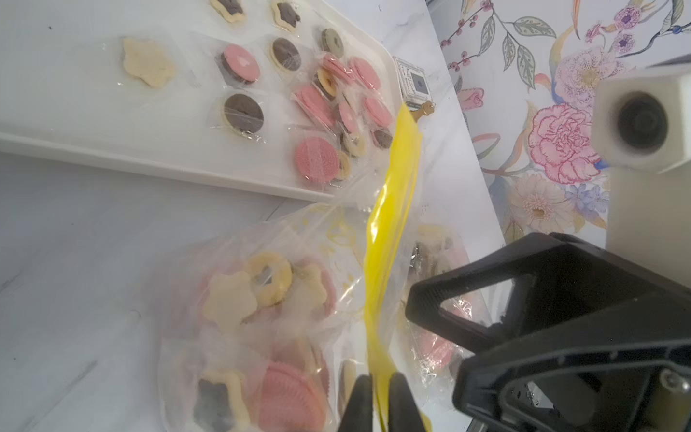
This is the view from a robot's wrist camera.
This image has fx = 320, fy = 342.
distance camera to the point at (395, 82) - 44.1 centimeters
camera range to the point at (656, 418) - 9.1 centimeters
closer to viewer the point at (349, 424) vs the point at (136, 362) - the point at (349, 424)
